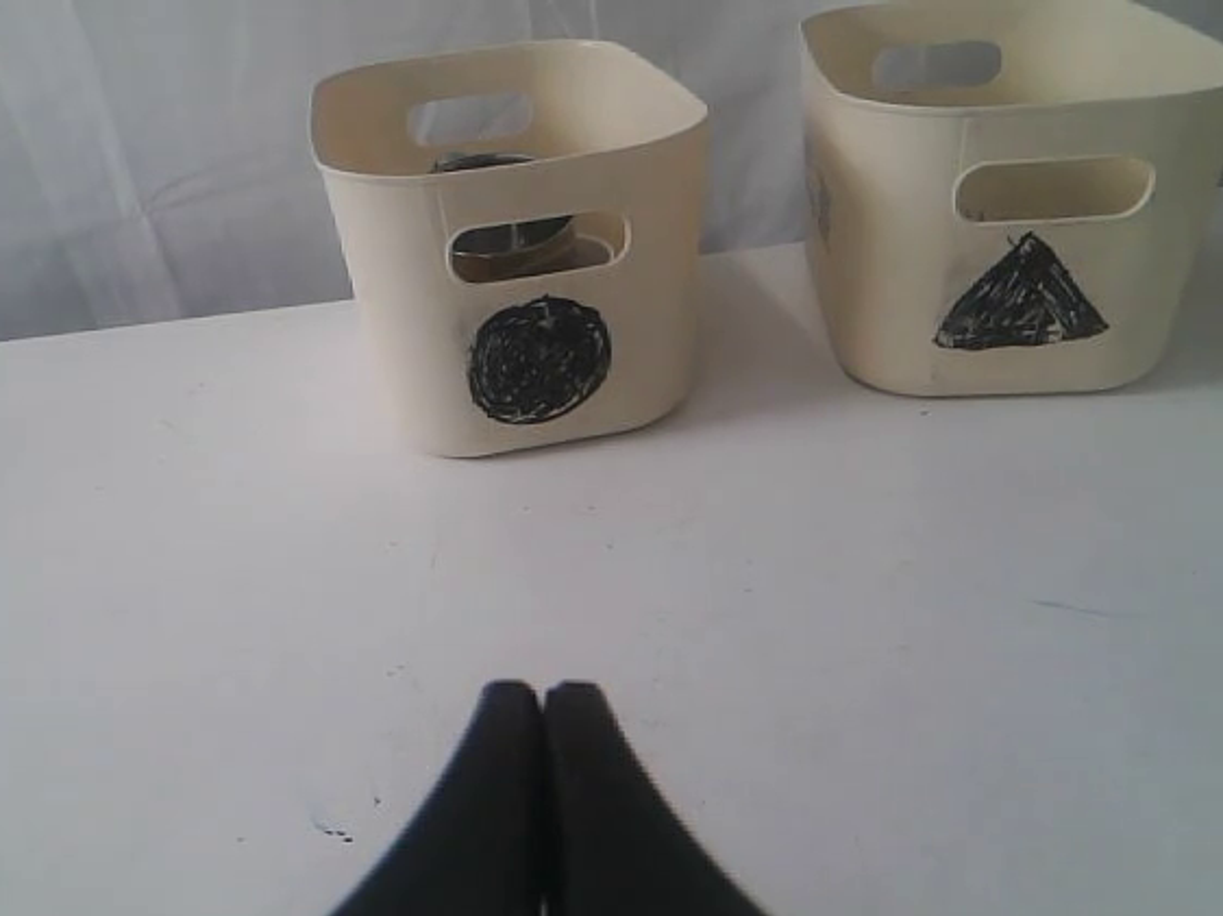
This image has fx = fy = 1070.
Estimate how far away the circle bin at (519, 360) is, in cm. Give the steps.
True size ≈ 15.8 cm
Edge pixels: (349, 270), (699, 222)
Size in the image = √((699 - 349)² + (270 - 222)²) = 353 px
Depth = focal length × true size / size in the image = 1070 × 15.8 / 353 = 47.9 cm
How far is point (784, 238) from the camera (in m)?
0.787
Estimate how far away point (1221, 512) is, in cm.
43.7
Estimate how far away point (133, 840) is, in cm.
34.2
